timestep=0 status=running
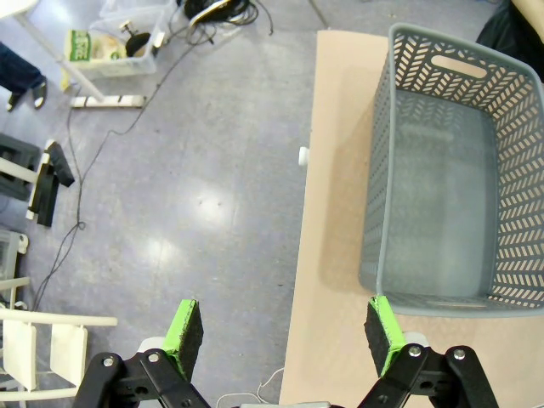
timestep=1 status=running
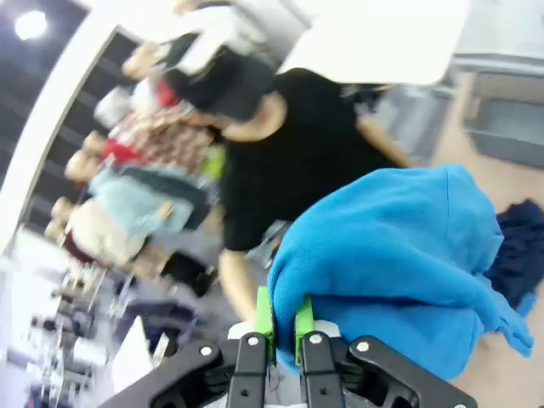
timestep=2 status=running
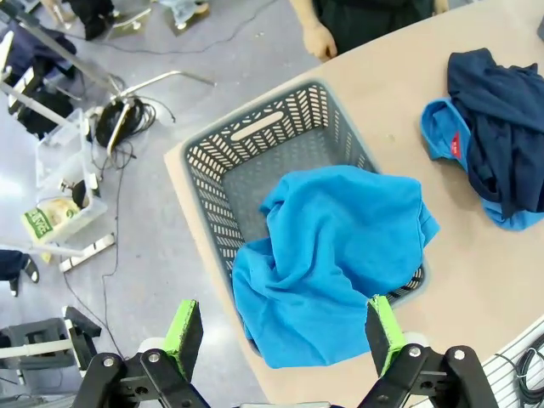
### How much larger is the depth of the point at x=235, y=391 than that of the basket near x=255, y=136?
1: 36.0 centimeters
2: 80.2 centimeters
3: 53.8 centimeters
2

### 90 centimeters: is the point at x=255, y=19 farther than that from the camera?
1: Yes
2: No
1

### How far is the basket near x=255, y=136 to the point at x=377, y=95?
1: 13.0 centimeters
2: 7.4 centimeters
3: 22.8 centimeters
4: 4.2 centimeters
3

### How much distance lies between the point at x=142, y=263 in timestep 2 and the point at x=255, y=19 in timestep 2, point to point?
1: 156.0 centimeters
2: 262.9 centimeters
1

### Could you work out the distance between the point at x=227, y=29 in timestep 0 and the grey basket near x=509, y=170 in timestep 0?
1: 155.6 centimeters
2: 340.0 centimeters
1

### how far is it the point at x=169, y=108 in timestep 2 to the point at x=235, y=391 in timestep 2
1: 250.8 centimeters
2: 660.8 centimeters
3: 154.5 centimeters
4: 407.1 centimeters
3

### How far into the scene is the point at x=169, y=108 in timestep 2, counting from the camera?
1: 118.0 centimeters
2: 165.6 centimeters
2

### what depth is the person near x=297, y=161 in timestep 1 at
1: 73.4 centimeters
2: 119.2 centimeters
1

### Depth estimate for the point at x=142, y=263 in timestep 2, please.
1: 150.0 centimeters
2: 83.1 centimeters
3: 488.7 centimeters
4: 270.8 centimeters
1

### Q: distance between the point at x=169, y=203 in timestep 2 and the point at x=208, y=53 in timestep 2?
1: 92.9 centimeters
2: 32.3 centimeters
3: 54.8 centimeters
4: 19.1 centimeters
1

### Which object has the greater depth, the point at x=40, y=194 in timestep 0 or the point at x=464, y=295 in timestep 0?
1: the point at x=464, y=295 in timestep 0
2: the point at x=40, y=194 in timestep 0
2

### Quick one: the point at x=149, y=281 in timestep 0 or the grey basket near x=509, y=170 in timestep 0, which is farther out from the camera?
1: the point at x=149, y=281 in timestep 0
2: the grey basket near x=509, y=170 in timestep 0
1

